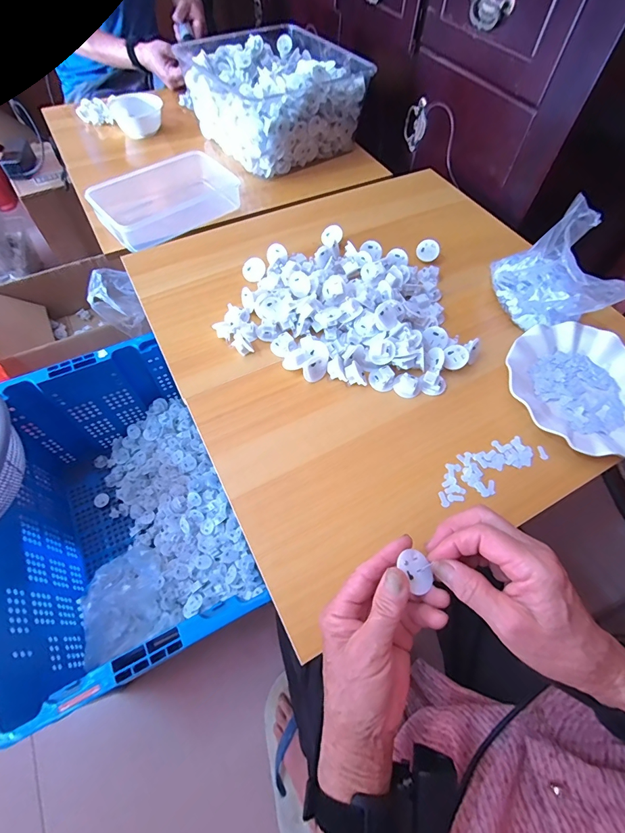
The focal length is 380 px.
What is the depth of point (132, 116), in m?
0.82
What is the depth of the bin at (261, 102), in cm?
79.8
